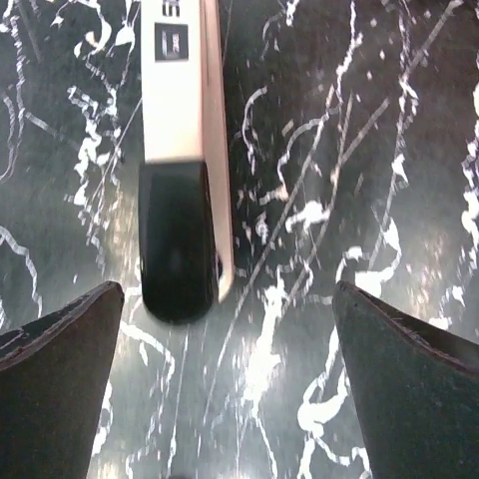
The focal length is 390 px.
What's the distance between the gripper's fingertips and the stapler near (175, 150)? Reply in plain English. Distance from the fingertips to the stapler near (175, 150): 5.8 cm.
